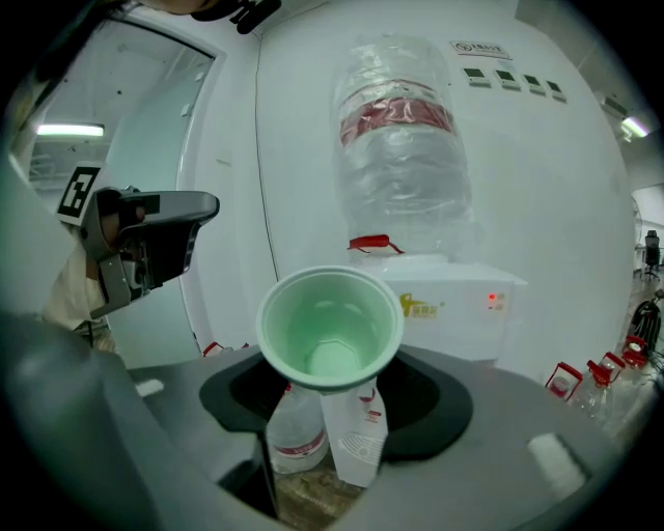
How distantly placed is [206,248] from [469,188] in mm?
928

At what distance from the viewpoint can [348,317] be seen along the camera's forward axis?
110 mm

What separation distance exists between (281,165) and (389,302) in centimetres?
68.3

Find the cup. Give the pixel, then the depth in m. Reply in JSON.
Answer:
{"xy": [330, 327], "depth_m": 0.112}

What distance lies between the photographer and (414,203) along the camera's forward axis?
0.196 meters

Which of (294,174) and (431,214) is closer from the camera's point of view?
(431,214)

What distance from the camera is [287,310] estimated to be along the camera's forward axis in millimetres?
100

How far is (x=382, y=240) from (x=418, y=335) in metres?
0.148

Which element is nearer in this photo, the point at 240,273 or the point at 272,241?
the point at 272,241

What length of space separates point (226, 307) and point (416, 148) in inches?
36.38

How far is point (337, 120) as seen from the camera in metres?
0.236

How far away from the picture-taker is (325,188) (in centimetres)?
49.7

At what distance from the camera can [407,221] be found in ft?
0.691

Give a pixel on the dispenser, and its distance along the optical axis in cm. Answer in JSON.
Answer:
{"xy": [455, 300], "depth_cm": 14.7}

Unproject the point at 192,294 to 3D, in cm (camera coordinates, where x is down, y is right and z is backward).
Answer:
(13.8, -63.5, -57.0)

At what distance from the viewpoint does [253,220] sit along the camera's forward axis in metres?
0.676

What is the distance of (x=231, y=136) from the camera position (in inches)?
26.55

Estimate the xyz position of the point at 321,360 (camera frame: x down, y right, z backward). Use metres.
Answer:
(0.072, -0.008, -0.106)

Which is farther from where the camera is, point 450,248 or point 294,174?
point 294,174
